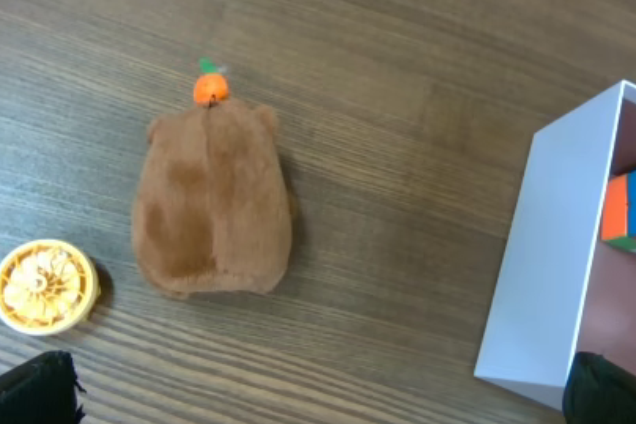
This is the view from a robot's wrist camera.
1. Which vertical rule-of-thirds line is the brown plush toy nearer to: left or right?
left
2. To push the brown plush toy toward the gripper, which side of it should your hand go on, left or right, as seen from the camera?
left
